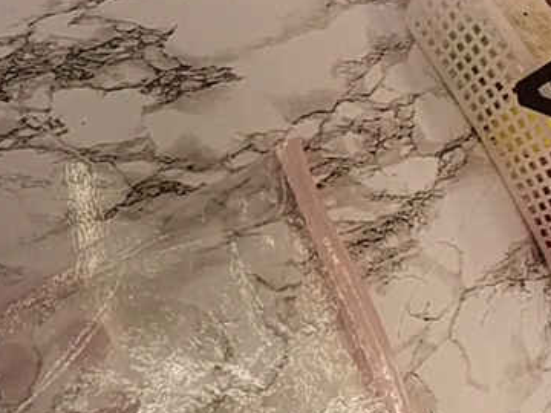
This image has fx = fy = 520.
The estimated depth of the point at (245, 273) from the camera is 29.6 cm.
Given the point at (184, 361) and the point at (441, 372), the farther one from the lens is the point at (441, 372).
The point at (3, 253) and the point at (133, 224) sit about 7.4 cm from each other.
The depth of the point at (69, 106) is 28.8 cm.
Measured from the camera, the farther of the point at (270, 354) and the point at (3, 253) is the point at (270, 354).
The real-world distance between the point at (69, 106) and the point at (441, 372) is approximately 29.4 cm.
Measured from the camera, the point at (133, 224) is 28.0 cm away.
